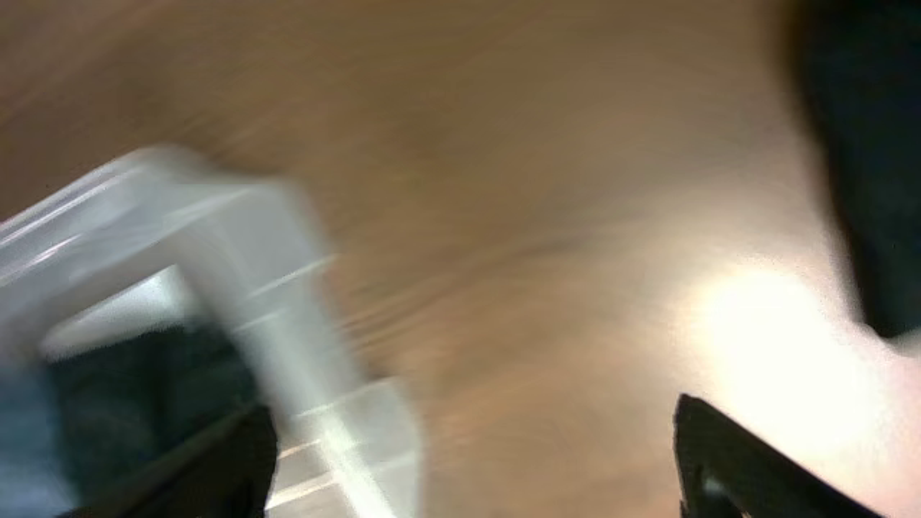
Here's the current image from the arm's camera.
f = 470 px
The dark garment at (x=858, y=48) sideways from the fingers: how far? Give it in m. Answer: right: 0.241 m
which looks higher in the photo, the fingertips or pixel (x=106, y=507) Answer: the fingertips
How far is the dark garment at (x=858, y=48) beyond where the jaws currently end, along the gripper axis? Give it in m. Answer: 0.237 m
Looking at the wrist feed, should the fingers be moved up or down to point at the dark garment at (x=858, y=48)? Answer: up
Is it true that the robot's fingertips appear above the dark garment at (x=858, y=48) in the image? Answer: no
